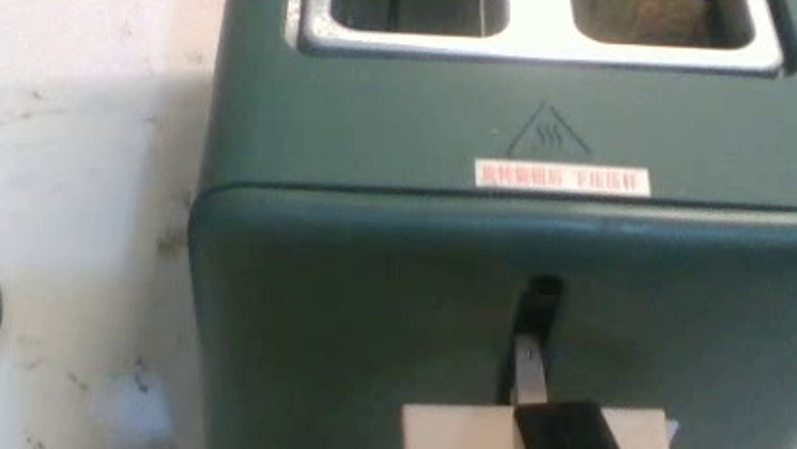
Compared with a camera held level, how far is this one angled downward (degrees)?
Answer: 48
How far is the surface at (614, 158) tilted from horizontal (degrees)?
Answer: 1
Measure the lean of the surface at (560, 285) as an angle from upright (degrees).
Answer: 1
